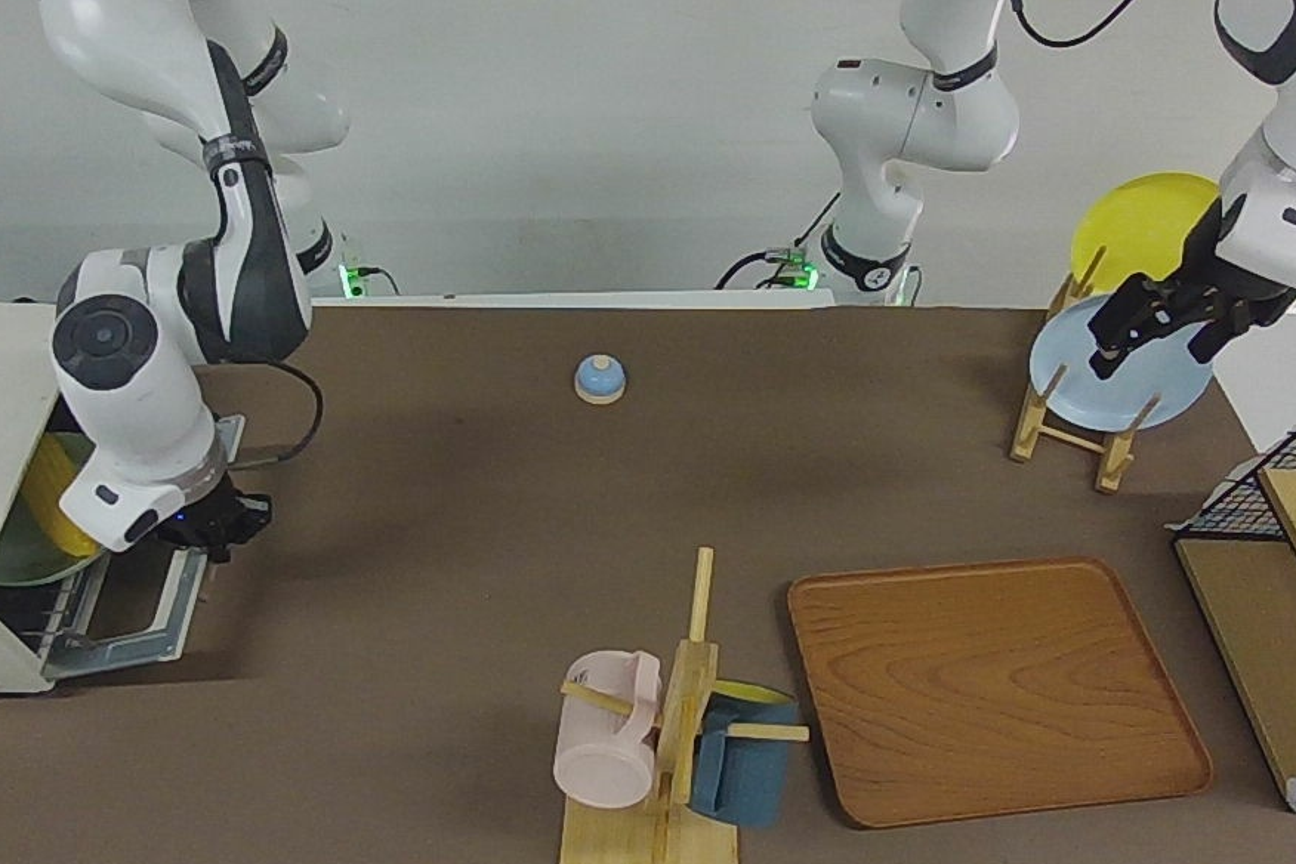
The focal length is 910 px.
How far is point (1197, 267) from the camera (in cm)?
64.6
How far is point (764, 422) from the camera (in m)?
1.135
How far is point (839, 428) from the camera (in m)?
1.131
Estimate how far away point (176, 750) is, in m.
0.881
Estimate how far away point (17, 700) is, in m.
0.897
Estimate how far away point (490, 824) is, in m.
0.846
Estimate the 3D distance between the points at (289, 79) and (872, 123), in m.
0.707
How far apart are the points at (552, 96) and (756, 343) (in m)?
0.746
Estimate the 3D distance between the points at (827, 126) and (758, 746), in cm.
84.3
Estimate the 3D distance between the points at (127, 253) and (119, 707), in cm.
46.4
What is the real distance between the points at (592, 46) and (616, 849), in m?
1.338
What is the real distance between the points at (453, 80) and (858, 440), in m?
1.009
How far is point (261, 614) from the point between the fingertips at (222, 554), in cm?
8.0
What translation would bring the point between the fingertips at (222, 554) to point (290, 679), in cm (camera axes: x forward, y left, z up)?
-0.9, -7.3, -12.7
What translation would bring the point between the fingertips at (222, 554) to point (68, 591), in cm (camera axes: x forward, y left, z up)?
-0.1, 15.7, -3.8
